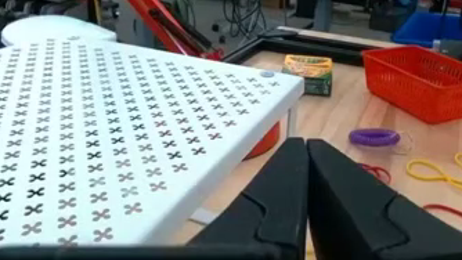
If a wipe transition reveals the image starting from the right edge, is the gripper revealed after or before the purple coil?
After.

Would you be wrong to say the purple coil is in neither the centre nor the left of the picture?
No.

